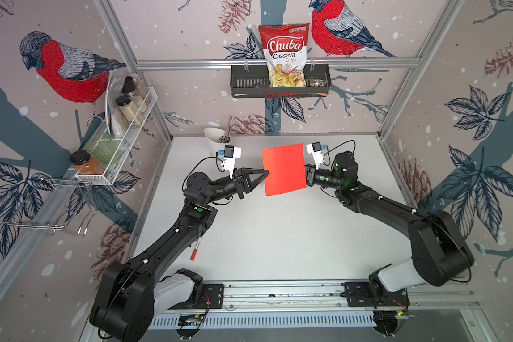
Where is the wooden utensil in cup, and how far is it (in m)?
(223, 139), 1.109 m
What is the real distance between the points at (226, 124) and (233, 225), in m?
0.470
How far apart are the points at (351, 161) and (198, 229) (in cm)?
46.9
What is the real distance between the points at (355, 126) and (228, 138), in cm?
70.3
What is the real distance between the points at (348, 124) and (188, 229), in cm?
102.3
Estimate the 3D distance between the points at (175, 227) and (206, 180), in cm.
13.3
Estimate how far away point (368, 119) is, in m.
1.235
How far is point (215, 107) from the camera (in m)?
1.168
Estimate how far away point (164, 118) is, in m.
1.183
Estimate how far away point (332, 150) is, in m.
0.746
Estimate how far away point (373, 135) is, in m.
1.251
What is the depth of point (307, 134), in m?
1.267
